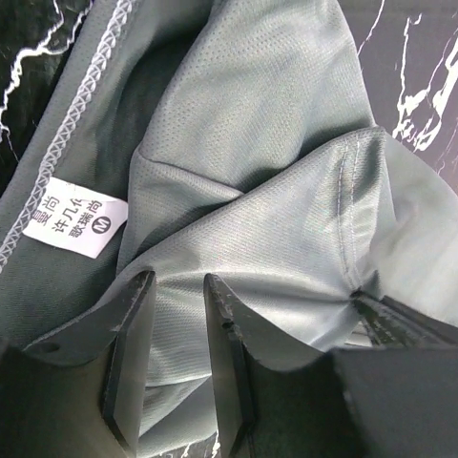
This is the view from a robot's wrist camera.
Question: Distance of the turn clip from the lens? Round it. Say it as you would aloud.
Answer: No turn clip visible

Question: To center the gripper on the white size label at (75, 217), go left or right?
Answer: Left

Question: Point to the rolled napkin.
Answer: Rolled napkin not visible

